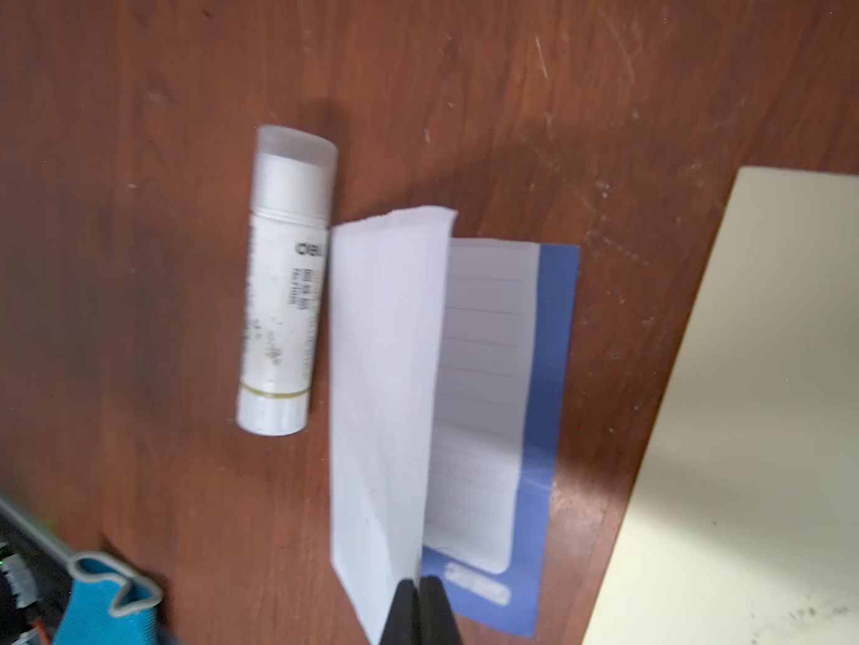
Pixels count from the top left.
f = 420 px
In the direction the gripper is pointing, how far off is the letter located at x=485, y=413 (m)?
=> Looks like 0.06 m.
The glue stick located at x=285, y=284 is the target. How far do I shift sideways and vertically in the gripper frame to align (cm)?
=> You'd move 4 cm left and 5 cm up.
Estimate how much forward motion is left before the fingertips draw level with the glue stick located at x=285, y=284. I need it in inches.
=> 3 in.
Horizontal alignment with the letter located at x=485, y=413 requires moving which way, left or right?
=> Right!
